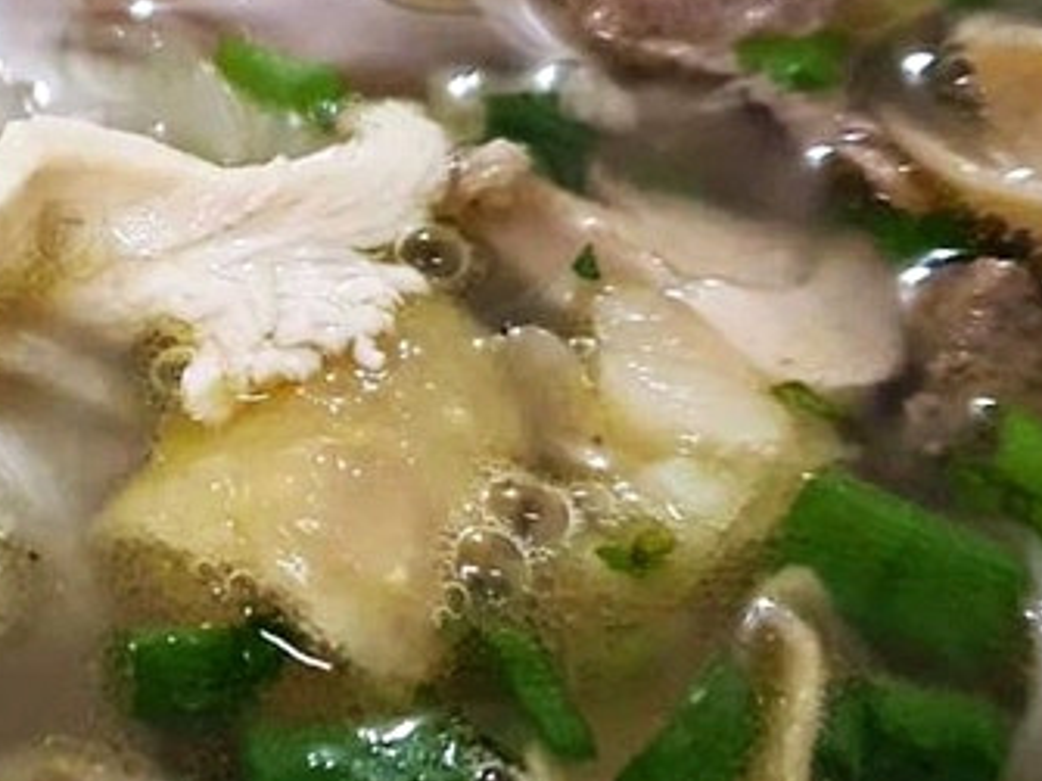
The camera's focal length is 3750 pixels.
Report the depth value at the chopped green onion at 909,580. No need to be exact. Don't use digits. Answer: Twenty-three centimetres.
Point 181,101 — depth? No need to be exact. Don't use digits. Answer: Twenty-six centimetres.
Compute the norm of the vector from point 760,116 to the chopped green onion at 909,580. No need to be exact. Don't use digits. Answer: Four centimetres.
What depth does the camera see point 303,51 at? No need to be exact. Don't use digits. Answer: Twenty-six centimetres.
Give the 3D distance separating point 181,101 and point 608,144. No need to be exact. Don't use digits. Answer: Three centimetres.
